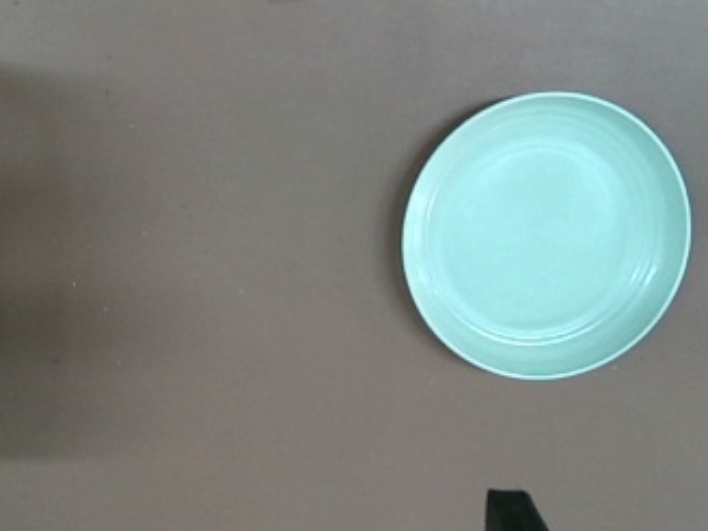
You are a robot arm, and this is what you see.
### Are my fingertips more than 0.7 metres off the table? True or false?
False.

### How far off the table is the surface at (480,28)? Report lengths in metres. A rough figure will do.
About 0.00 metres.

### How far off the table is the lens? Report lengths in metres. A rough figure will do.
About 0.57 metres.

